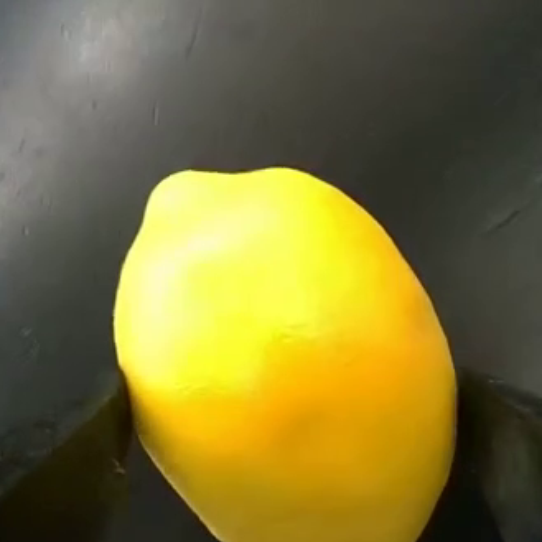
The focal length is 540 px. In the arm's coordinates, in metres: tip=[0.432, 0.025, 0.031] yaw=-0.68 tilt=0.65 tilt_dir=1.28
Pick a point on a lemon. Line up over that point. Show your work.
Lemon: pixel (282, 348)
Where the gripper would land: (297, 395)
Gap right in the picture ≈ 0.002 m
Gap up in the picture ≈ 0.007 m
Picture right, in the arm's axes = (cos(yaw), sin(yaw)) = (cos(-0.68), sin(-0.68)) = (0.778, -0.629)
Picture up, in the arm's axes = (-sin(yaw), cos(yaw)) = (0.629, 0.778)
Move = gap right × picture right + gap up × picture up = 0.002 × (0.778, -0.629) + 0.007 × (0.629, 0.778) = (0.006, 0.004) m
New position = tip + move = (0.432, 0.025) + (0.006, 0.004) = (0.438, 0.029) m
Length of the move = √(0.006² + 0.004²) = 0.007 m
Lined up before the move (within 0.02 m)? 0.007 < 0.02, so yes
